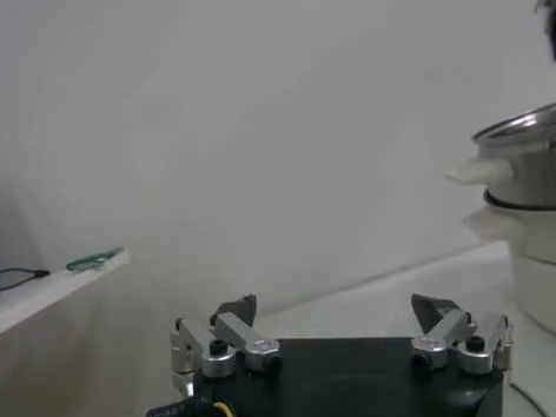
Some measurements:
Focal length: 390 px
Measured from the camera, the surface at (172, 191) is 0.728 metres away.
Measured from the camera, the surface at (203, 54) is 0.683 metres away.
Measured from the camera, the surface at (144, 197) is 0.735 metres away.
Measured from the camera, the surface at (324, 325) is 0.598 metres away.
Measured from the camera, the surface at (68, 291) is 0.510 metres away.
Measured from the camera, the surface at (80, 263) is 0.576 metres away.
